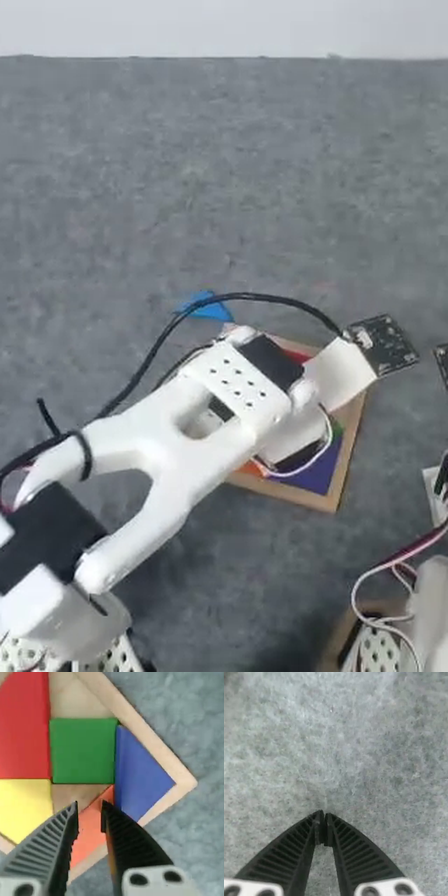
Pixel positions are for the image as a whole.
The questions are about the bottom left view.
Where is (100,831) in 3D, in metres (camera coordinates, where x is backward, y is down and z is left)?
(-0.133, 0.030, 0.007)

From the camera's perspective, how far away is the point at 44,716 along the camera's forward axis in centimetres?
10.4

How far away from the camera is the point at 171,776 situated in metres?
0.121

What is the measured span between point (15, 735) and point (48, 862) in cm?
6.6

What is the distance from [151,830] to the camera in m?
0.145

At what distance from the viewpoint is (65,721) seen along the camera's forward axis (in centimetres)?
10.6

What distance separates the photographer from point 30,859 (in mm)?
81

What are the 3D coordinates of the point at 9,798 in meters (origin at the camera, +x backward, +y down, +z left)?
(-0.122, 0.009, 0.061)

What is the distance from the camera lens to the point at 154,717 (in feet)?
0.368

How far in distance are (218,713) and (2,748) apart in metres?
0.114

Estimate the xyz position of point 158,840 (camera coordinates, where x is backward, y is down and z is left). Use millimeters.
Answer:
(-149, 39, -32)

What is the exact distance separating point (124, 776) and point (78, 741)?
0.032 m

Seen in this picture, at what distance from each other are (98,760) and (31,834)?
0.051m

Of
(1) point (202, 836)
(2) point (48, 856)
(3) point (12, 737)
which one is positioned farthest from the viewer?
(1) point (202, 836)

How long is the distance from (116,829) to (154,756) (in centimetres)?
4.4

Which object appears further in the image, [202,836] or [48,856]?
[202,836]

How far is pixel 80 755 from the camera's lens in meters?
0.114

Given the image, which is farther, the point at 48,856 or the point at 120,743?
the point at 120,743

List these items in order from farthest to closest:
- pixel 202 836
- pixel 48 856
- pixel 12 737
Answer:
1. pixel 202 836
2. pixel 12 737
3. pixel 48 856

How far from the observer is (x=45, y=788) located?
120 millimetres

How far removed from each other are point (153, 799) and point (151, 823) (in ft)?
0.075

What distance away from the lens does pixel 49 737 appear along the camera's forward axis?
10.9 centimetres

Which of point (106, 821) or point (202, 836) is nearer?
point (106, 821)
